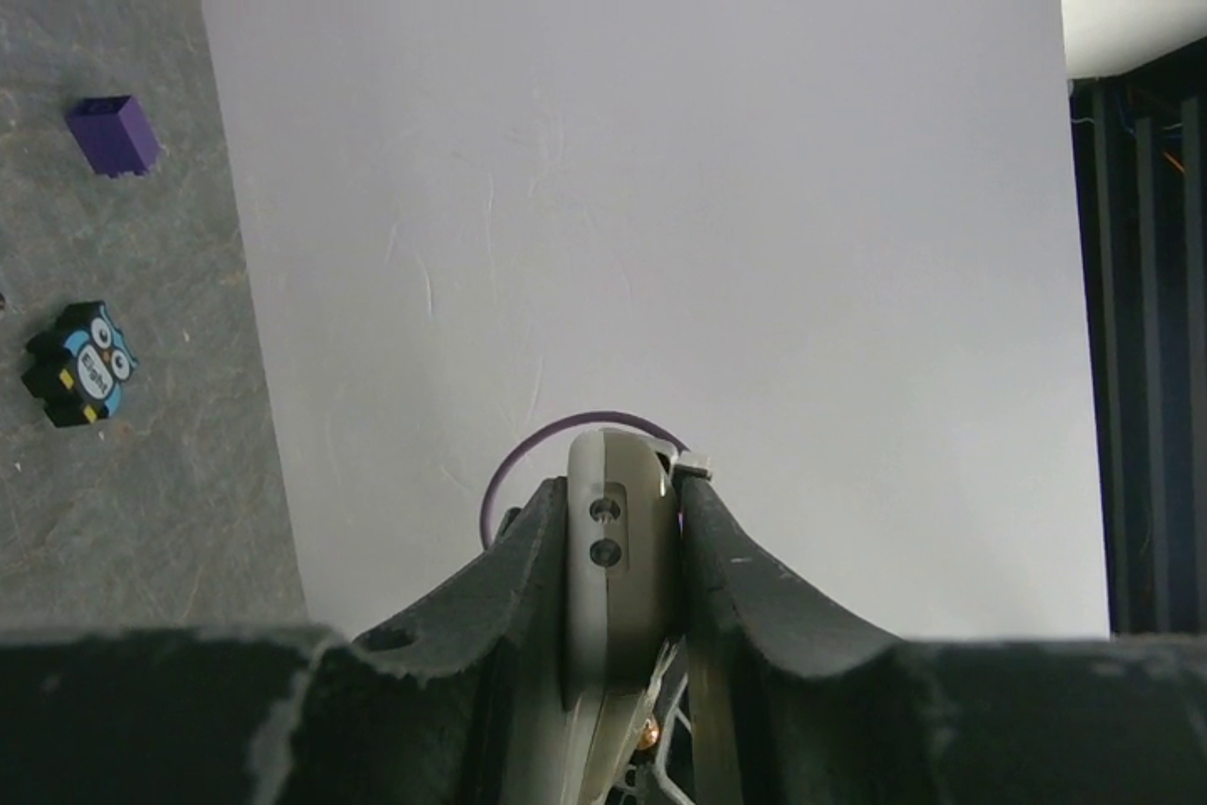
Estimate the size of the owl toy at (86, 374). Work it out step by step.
Physical size ≈ 5.5 cm
Opposite edges: (52, 327), (113, 411)
Apparent size = √((113 - 52)² + (411 - 327)²) = 104 px
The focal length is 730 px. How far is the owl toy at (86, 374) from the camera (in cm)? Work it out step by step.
Depth = focal length · physical size / apparent size = 730 · 5.5 / 104 = 38.6 cm
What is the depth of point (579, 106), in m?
0.77
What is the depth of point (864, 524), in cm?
84.9
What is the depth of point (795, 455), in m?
0.83
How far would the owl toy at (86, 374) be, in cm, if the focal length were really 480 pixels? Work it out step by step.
Depth = focal length · physical size / apparent size = 480 · 5.5 / 104 = 25.4 cm
